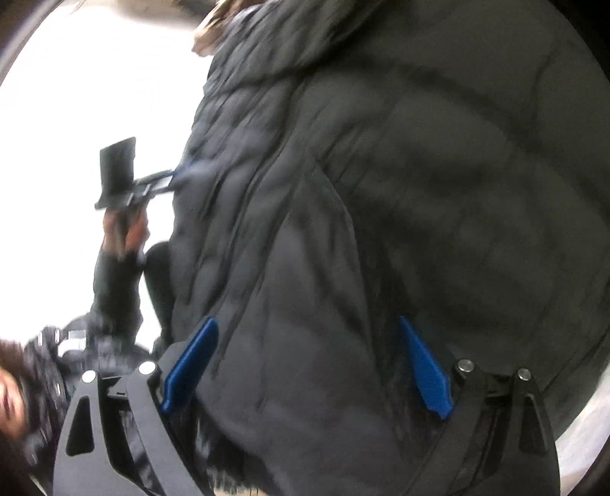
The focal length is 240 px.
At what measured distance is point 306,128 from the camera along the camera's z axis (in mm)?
197

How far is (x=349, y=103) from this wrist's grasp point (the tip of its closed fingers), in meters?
0.168

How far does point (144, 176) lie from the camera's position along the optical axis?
29.0cm

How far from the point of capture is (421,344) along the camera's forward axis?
0.083m

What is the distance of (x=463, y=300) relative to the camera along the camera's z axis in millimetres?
106

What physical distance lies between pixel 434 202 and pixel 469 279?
0.048 m

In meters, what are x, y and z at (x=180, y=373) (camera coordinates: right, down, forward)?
(-0.047, 0.043, 0.070)

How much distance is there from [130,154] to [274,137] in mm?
214

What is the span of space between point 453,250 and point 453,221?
1.6 centimetres

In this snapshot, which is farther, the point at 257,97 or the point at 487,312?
the point at 257,97

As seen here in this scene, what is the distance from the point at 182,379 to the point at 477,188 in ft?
0.540

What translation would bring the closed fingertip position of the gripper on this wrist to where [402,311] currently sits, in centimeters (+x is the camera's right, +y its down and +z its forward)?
(5.6, -0.2, 0.2)

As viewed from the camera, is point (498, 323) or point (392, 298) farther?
point (392, 298)

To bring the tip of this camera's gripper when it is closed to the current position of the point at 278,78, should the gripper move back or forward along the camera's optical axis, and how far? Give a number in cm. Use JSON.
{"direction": "forward", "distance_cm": 9.6}

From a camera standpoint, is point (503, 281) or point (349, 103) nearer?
point (503, 281)

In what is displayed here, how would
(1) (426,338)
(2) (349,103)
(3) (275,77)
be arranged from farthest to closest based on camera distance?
(3) (275,77)
(2) (349,103)
(1) (426,338)

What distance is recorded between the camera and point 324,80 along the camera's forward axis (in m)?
0.182

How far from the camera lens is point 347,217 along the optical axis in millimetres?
163

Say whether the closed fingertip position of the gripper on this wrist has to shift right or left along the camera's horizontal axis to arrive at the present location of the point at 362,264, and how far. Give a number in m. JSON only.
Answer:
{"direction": "right", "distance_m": 0.035}

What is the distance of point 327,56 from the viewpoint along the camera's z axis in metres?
0.174

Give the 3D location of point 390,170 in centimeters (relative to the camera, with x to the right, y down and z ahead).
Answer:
(5.5, -5.6, 14.0)

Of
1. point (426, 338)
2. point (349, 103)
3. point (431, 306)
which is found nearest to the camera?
point (426, 338)

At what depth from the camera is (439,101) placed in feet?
0.362

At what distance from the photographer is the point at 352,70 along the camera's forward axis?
0.160 meters

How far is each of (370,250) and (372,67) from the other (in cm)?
15.5

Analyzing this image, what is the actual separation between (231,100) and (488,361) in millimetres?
416

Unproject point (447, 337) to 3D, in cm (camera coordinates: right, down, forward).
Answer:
(7.9, 4.6, 10.9)
